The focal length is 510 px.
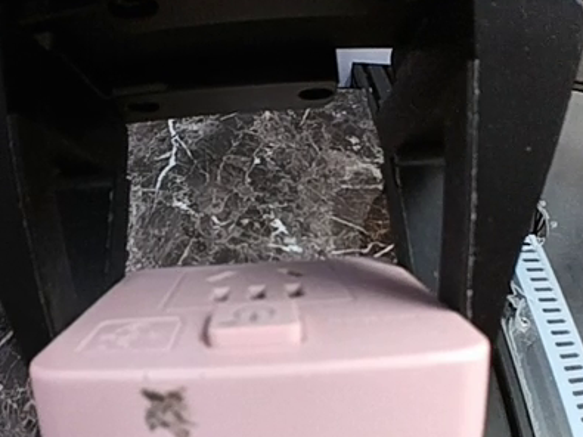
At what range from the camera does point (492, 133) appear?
6.6 centimetres

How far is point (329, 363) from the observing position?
0.181 ft

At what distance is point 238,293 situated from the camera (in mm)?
80

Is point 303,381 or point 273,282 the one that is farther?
point 273,282

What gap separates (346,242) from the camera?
1.381 feet

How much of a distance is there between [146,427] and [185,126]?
518mm

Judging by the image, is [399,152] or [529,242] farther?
[529,242]

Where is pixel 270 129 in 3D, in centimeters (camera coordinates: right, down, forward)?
(-2.2, -9.7, 54.5)

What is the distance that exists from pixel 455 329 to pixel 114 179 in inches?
3.15

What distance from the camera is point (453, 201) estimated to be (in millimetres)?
71

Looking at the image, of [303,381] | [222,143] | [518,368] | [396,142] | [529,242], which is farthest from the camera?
[222,143]

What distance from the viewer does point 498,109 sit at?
0.07 metres

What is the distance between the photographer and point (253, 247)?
413 millimetres

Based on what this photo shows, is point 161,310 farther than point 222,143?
No

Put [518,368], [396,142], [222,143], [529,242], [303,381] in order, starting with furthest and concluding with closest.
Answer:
[222,143]
[529,242]
[518,368]
[396,142]
[303,381]

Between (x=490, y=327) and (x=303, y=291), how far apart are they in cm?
3.0

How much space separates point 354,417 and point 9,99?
0.203 ft

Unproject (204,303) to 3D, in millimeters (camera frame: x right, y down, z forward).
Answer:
(-13, 13, 76)

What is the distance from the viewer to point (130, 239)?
414mm

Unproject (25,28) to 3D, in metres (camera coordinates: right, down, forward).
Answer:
(-0.040, -0.030, 0.066)

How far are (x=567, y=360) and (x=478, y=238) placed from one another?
0.34 m

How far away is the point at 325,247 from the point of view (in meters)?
0.42

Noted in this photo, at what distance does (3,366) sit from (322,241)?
271 mm
